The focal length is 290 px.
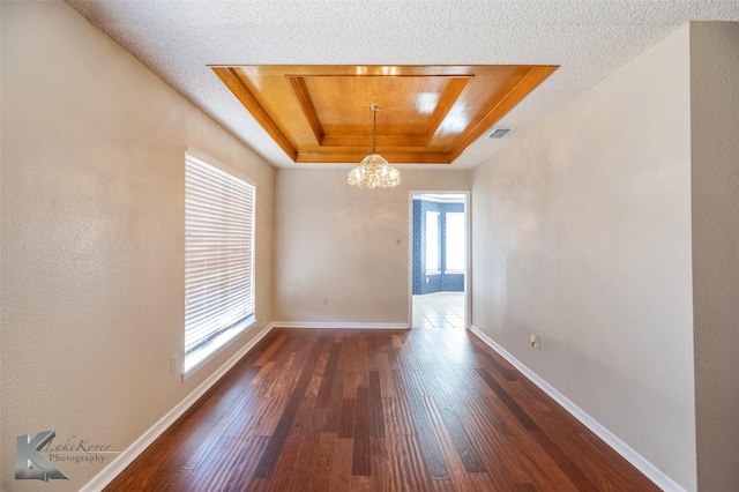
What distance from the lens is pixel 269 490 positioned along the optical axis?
153 cm

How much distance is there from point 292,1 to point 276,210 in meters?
3.36

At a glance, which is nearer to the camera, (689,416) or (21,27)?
(21,27)

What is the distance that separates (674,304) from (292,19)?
2.48 m

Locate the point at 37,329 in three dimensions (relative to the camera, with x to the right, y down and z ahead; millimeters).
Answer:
(-1449, 365, 1249)

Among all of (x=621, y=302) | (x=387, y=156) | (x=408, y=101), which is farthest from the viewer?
(x=387, y=156)

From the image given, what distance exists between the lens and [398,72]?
200 centimetres

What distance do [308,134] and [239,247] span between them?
1589 millimetres

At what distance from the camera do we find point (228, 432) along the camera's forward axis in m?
1.99

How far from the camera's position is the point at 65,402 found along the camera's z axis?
1358 millimetres

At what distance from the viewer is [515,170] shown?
313 cm

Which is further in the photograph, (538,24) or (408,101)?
(408,101)

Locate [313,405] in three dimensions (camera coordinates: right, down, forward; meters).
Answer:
(-0.45, 1.29, 2.30)

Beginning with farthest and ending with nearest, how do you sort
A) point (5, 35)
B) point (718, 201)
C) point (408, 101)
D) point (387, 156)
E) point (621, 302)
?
point (387, 156) > point (408, 101) > point (621, 302) > point (718, 201) > point (5, 35)

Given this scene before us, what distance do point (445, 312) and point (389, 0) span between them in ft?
17.1

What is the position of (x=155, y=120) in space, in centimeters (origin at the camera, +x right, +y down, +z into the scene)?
(-146, -85, 195)

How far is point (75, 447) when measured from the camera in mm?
1421

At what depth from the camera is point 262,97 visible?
2549mm

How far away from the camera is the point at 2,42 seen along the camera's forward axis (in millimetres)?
1143

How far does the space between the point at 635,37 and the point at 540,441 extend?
2.48 m

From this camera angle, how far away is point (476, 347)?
145 inches

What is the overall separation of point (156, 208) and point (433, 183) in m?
3.58
